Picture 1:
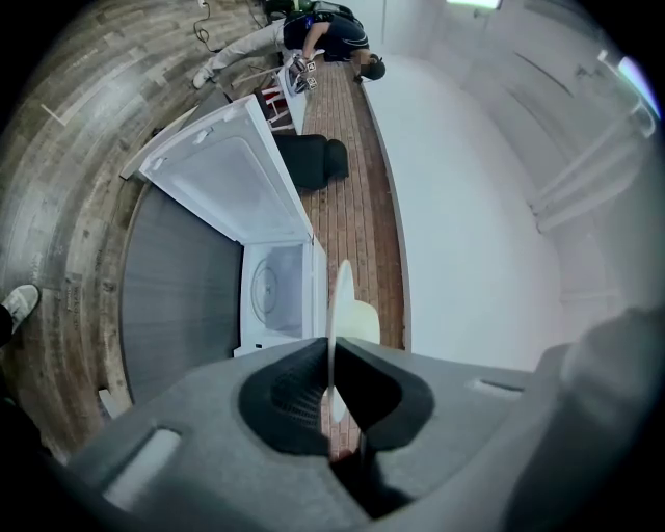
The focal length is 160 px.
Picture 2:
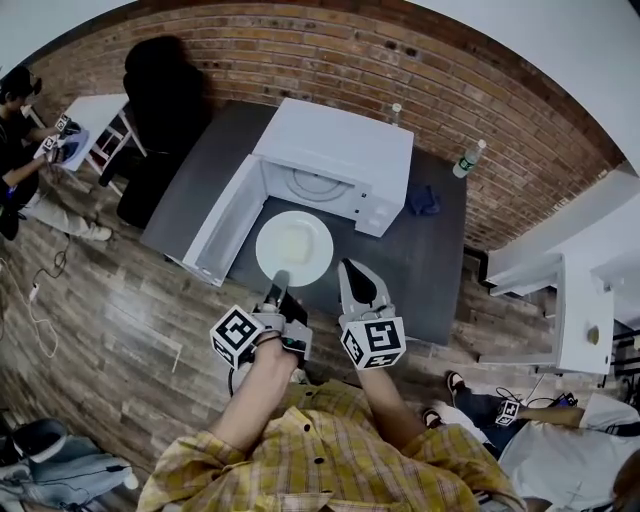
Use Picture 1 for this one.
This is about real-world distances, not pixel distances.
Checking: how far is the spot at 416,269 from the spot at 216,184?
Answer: They're about 860 millimeters apart.
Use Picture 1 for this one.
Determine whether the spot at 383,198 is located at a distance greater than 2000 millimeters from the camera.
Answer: nope
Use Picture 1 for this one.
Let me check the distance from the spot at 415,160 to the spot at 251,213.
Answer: It's about 1131 millimeters.
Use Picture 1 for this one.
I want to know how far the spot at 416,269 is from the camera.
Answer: 767 millimeters from the camera.
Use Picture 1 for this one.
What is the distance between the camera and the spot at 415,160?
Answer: Close to 900 millimeters.
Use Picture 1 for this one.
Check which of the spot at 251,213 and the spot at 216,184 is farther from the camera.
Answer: Probably the spot at 251,213.
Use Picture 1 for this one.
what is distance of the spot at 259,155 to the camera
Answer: Depth: 178 millimeters.
